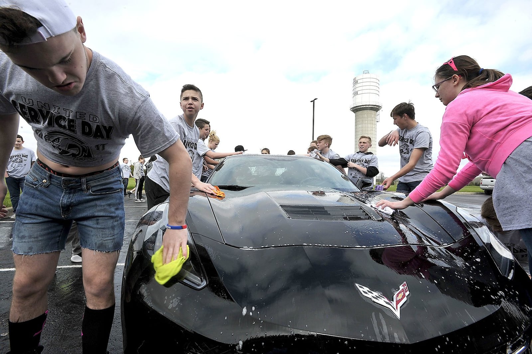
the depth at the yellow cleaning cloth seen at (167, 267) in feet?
4.6 feet
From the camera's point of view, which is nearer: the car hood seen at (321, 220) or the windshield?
the car hood
